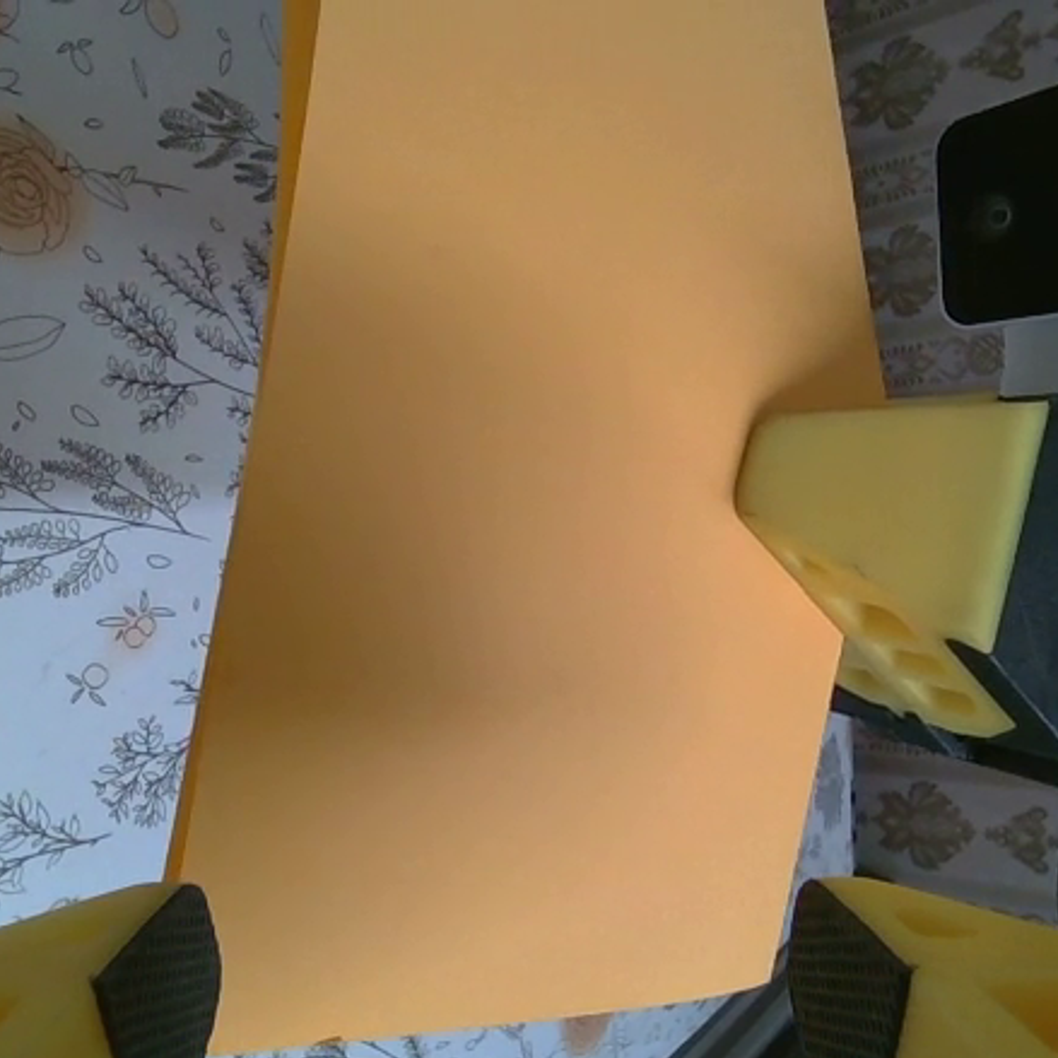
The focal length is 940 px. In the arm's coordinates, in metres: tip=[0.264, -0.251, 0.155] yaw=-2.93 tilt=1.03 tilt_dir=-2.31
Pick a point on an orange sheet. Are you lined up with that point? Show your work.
Orange sheet: at (514, 697)
Where the gripper would land if lowered vertically: (351, 893)
Gap right in the image ≈ 0.018 m
Gap up in the image ≈ 0.022 m
Image right, in the arm's axes = (cos(yaw), sin(yaw)) = (cos(-2.93), sin(-2.93)) = (-0.978, -0.210)
Image up, in the arm's axes = (-sin(yaw), cos(yaw)) = (0.210, -0.978)
Move = gap right × image right + gap up × image up = 0.018 × (-0.978, -0.210) + 0.022 × (0.210, -0.978) = (-0.013, -0.025) m
New position = tip + move = (0.264, -0.251) + (-0.013, -0.025) = (0.251, -0.276) m
Length of the move = √((-0.013)² + (-0.025)²) = 0.028 m
Lined up (within 0.02 m)? 0.028 ≥ 0.02, so no
